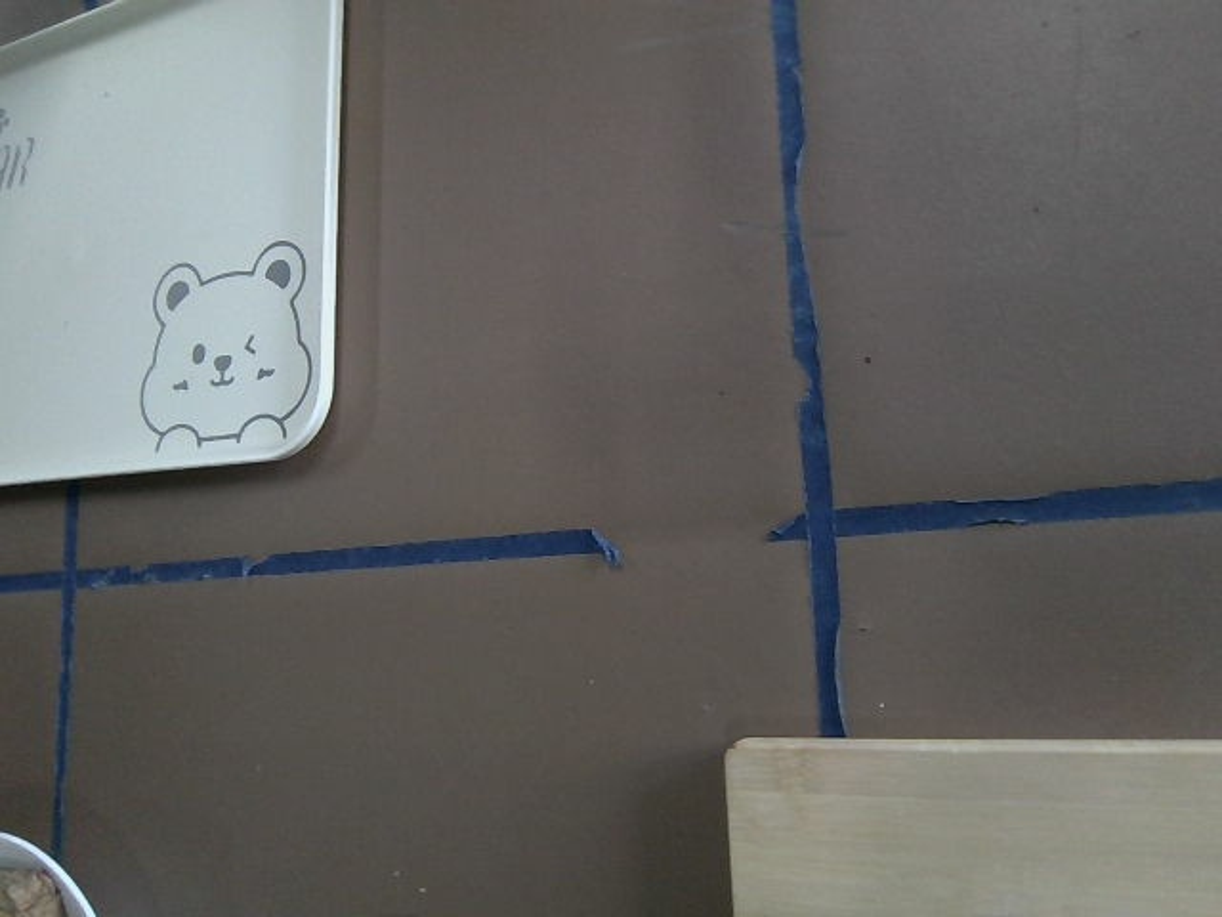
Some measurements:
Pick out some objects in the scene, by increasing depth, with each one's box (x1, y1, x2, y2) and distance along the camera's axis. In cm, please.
1. blue tape: [769, 478, 1222, 541], 28.0 cm
2. wooden board: [727, 739, 1222, 917], 29.2 cm
3. blue tape: [771, 0, 846, 737], 32.1 cm
4. blue tape: [78, 529, 622, 590], 36.0 cm
5. white bowl: [0, 833, 95, 917], 41.3 cm
6. blue tape: [0, 571, 63, 594], 47.8 cm
7. white bear tray: [0, 0, 344, 485], 48.1 cm

